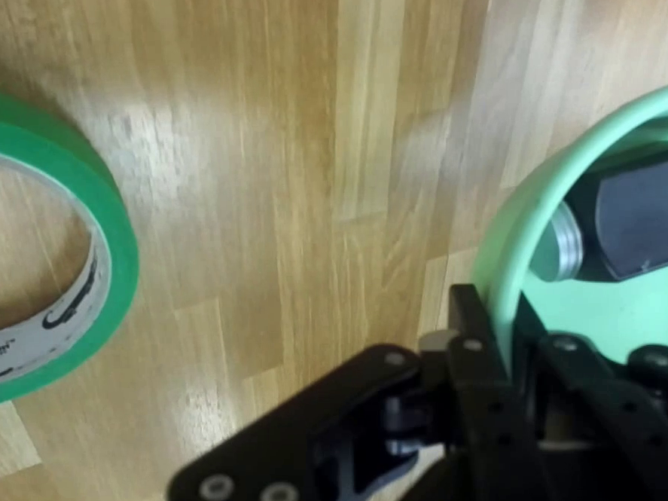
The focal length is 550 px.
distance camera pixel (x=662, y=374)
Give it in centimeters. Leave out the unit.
10.9
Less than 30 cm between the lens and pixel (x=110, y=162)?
yes
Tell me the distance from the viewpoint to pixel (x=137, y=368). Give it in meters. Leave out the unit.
0.242
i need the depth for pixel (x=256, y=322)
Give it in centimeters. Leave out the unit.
25.7
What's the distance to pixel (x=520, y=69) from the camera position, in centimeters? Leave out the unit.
24.0
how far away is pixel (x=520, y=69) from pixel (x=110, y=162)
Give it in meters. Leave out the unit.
0.172
